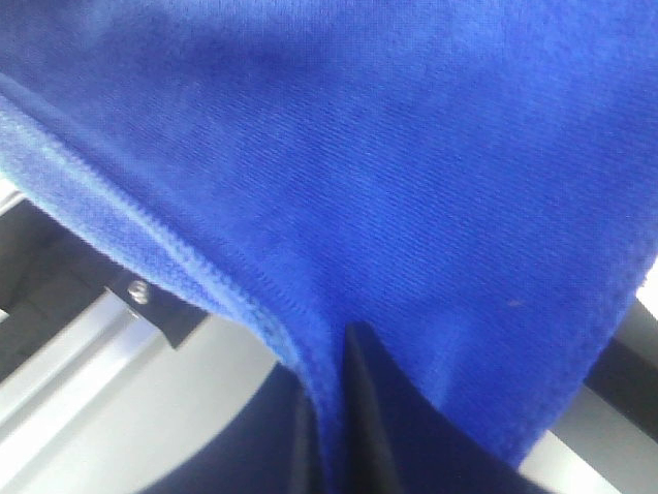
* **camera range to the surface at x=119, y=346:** 26.2 cm
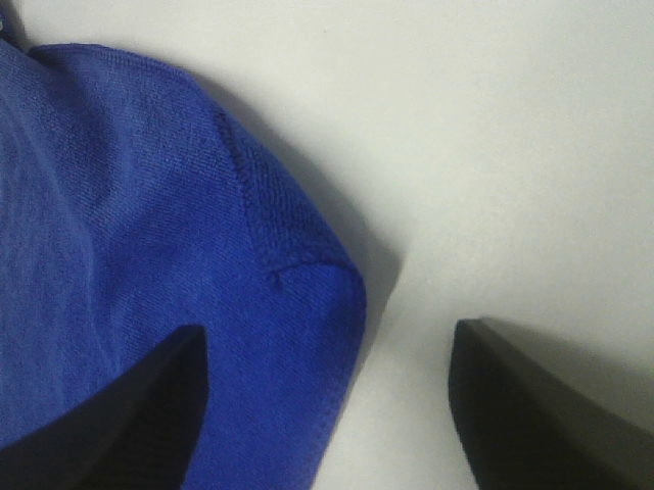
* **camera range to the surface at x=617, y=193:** 11.3 cm
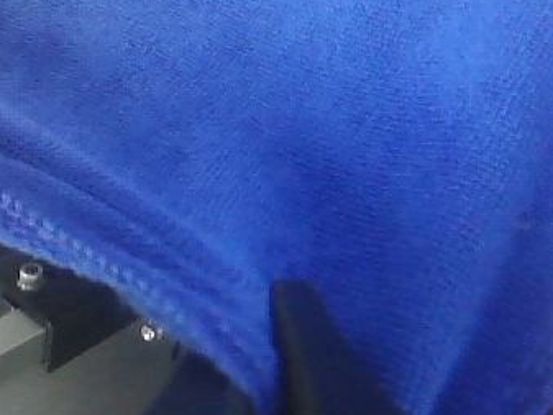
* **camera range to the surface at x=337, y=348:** 9.8 cm
